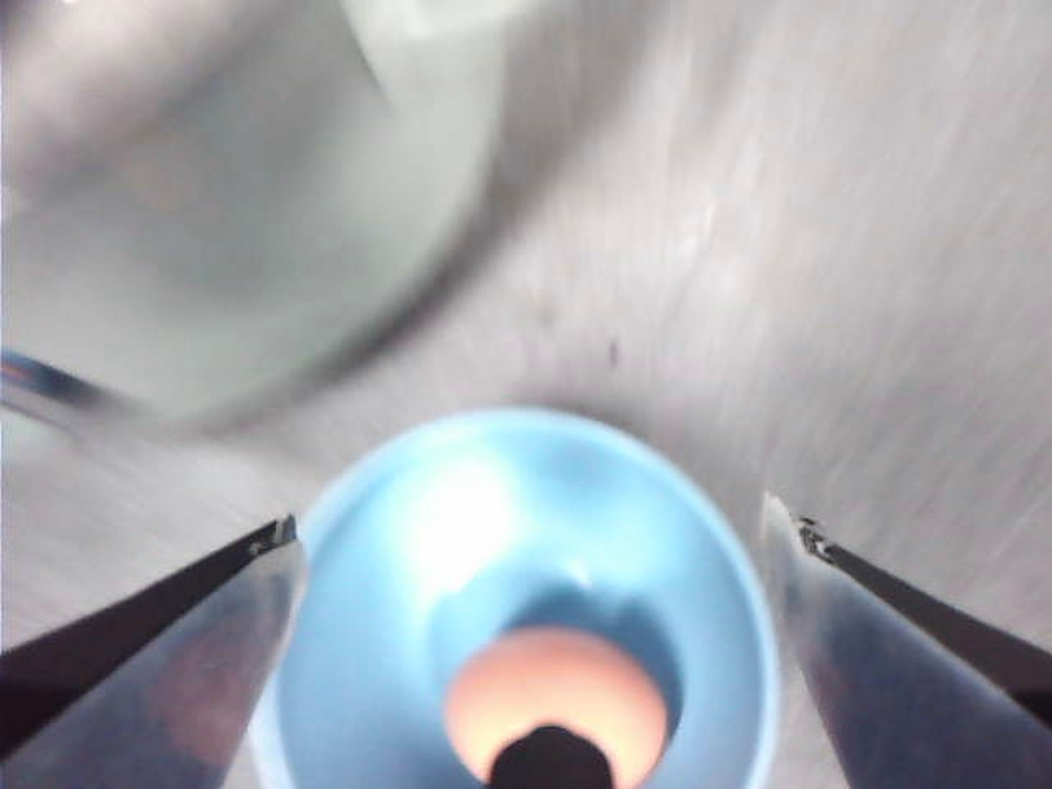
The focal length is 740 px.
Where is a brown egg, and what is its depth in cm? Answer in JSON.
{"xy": [564, 678], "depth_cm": 18.6}
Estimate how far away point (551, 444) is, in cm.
19.1
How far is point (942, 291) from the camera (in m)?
0.249
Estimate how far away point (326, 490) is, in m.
0.239
